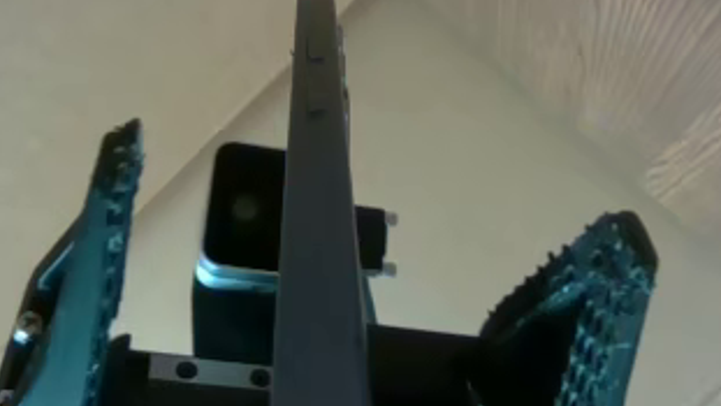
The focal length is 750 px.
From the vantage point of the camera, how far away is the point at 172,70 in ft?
2.389

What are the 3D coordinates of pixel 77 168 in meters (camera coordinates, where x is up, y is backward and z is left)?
(0.034, -0.732, 0.277)

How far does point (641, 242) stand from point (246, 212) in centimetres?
12.1

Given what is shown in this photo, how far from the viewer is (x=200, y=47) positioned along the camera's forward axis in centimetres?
73.2

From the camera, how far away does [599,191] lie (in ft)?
2.932

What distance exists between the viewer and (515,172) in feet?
3.003

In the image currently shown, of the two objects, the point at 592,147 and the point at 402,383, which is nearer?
the point at 402,383

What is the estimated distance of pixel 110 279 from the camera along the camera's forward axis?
0.424 ft

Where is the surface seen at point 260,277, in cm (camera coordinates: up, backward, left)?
(-2.2, -22.5, 3.0)

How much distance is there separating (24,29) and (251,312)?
408 mm

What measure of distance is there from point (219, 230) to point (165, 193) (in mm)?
736

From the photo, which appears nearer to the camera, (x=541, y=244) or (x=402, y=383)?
(x=402, y=383)

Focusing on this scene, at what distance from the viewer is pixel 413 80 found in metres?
0.951

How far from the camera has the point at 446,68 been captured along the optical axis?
946 mm

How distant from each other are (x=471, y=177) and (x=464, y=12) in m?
0.193

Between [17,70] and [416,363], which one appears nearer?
[416,363]

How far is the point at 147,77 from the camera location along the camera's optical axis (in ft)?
2.323

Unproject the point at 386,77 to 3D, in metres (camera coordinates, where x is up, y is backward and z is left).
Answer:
(0.156, -0.956, -0.031)

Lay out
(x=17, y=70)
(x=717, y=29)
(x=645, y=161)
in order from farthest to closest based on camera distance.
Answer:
(x=645, y=161) > (x=17, y=70) > (x=717, y=29)

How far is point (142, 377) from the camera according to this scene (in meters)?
0.189

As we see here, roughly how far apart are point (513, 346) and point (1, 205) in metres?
0.613

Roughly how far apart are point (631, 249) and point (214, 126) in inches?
30.32

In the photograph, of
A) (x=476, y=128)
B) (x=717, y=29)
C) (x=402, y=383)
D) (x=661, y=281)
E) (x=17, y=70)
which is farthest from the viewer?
(x=476, y=128)
